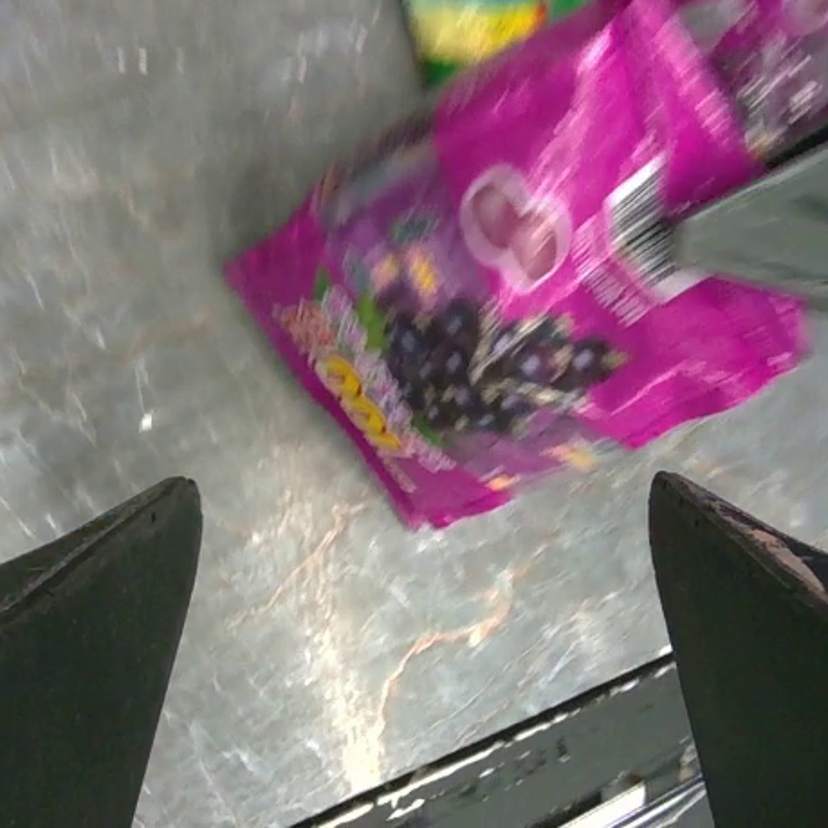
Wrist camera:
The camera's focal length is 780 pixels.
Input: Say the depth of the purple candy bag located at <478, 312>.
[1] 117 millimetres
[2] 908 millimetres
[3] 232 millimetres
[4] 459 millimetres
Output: 3
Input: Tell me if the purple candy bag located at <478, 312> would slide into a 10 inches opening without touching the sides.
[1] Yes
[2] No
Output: 1
